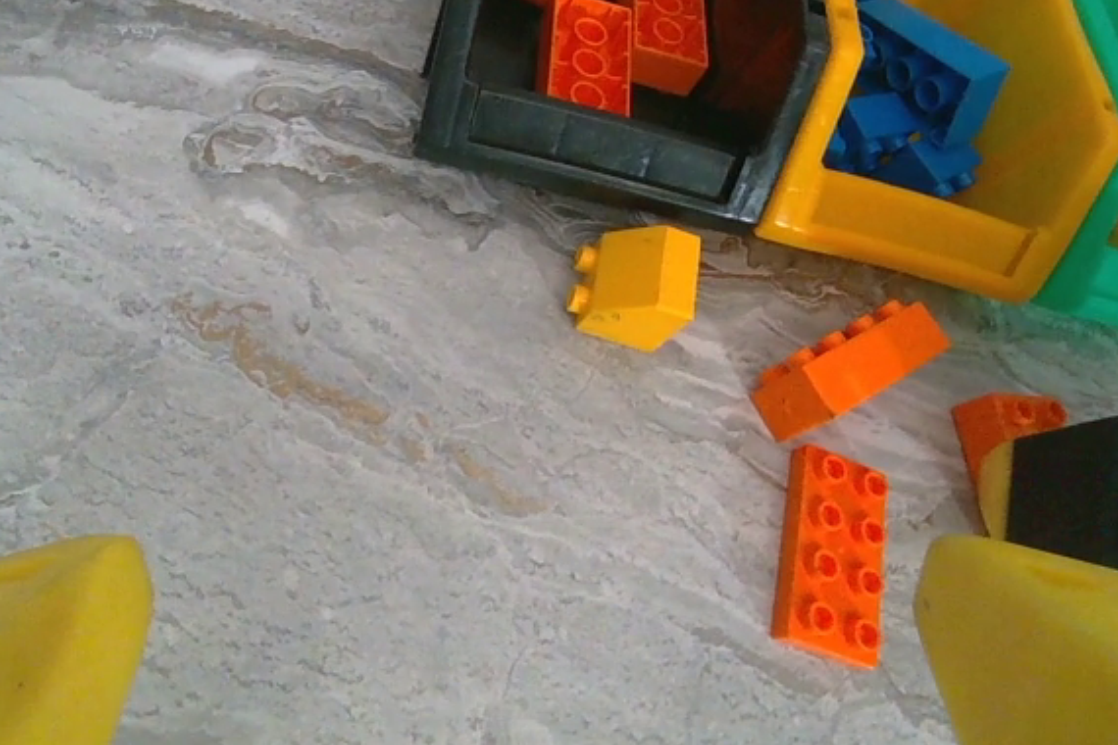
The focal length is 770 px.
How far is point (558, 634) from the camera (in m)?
0.218
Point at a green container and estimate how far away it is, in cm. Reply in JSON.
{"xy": [1093, 285], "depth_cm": 29.3}
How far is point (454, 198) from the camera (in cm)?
27.1
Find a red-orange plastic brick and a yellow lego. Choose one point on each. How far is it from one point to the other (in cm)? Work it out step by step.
Red-orange plastic brick: at (828, 602), depth ≈ 23.6 cm
Yellow lego: at (632, 298), depth ≈ 24.2 cm
Gap across the image ≈ 11.1 cm
Depth gap = 24.2 - 23.6 = 0.6 cm
Distance = sqrt(gap across the image^2 + depth gap^2) = sqrt(11.1^2 + 0.6^2) = 11.1 cm
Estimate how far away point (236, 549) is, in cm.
20.3
